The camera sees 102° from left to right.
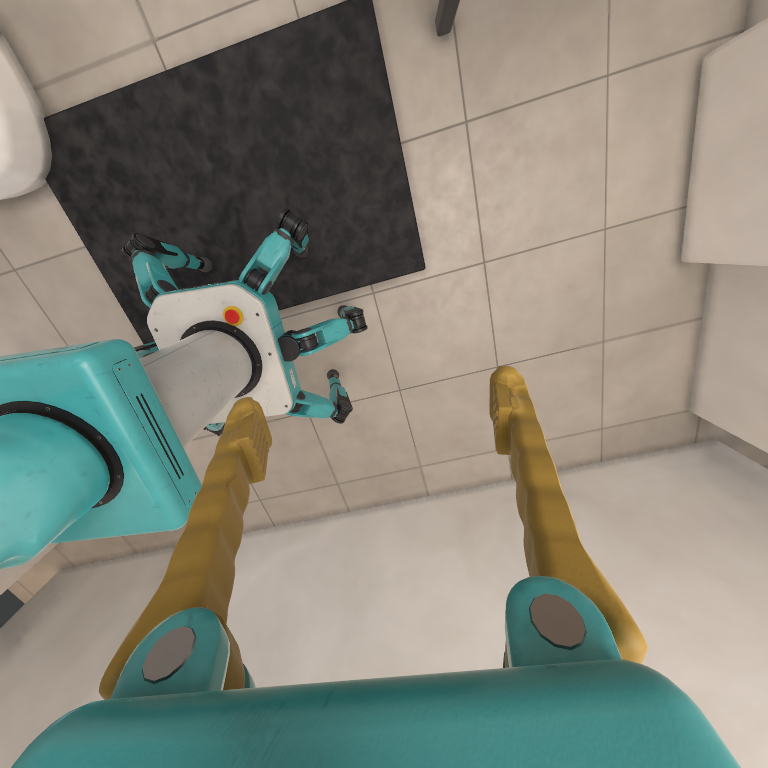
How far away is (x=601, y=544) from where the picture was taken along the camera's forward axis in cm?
107.9

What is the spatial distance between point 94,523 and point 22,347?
4.281 feet

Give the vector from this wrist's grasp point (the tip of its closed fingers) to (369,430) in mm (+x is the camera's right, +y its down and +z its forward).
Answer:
(-59, 190, 1169)

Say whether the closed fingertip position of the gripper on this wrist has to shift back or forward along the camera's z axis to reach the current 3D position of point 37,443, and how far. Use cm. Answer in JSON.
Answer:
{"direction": "forward", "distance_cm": 15.4}

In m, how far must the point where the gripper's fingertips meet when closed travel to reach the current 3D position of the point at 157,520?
0.444

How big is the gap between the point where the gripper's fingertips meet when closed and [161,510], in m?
0.426

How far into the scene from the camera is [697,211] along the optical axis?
3.143 ft

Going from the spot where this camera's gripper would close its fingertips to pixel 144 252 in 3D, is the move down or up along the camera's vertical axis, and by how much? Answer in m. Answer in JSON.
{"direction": "up", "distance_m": 0.350}

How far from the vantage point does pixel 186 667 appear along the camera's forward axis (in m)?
0.059

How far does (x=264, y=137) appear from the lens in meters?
0.918

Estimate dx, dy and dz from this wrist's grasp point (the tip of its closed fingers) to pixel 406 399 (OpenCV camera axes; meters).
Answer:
(0.098, 0.052, 1.107)

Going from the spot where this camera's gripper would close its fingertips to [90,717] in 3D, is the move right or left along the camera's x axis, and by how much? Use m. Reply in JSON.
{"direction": "left", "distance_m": 0.040}

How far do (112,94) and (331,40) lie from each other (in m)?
0.642

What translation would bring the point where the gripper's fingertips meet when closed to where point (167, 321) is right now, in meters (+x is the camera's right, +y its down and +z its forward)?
(-0.517, -0.163, 0.568)

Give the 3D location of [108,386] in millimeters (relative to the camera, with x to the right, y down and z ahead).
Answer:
(-323, 3, 362)

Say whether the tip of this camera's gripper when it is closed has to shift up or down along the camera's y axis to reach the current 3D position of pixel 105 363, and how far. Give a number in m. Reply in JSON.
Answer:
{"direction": "up", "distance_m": 0.037}

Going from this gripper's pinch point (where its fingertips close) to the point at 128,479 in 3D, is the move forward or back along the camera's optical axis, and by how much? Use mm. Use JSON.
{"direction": "forward", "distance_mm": 228}

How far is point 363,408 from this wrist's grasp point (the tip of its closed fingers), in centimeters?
113.2

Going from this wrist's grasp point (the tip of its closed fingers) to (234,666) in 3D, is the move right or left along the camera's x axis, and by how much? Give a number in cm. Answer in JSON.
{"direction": "left", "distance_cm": 2.9}

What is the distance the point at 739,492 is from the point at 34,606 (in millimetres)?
3105
